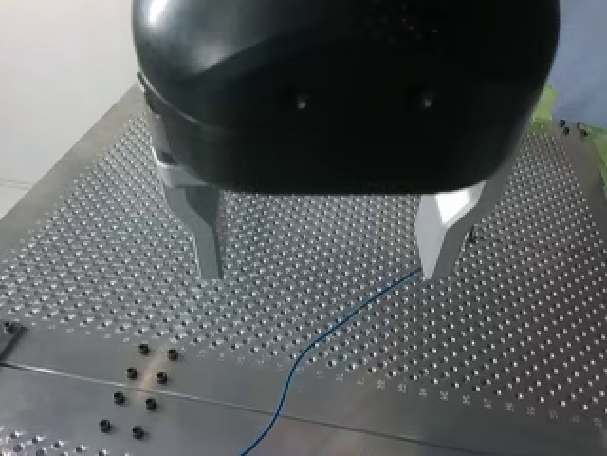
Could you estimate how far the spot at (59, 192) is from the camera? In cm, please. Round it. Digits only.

78

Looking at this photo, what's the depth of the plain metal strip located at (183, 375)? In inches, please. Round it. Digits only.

22

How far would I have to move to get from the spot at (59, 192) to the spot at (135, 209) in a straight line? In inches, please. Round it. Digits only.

5

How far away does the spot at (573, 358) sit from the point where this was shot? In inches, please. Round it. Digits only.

24

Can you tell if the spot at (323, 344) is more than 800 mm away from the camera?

no

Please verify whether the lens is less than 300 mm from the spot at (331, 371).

no

